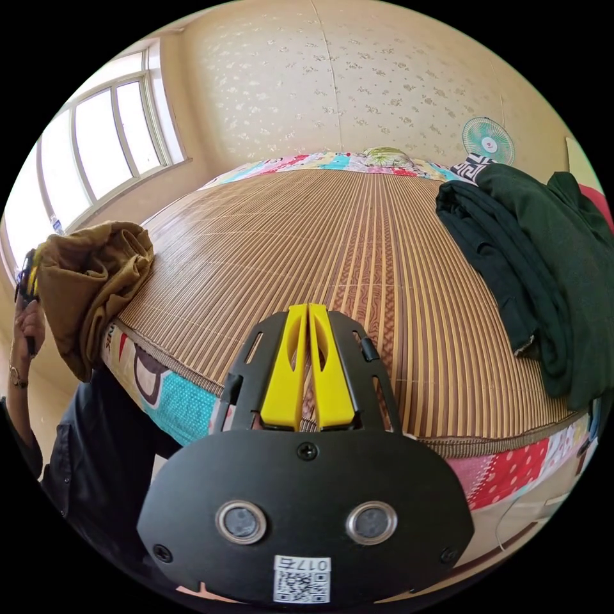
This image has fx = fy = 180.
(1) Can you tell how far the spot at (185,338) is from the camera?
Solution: 0.189 m
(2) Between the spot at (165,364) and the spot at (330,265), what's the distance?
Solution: 0.250 m
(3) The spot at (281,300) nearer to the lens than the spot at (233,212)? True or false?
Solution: true
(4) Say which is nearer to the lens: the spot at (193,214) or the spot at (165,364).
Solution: the spot at (165,364)
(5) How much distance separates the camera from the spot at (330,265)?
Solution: 0.245 m
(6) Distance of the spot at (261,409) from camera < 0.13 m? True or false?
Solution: true
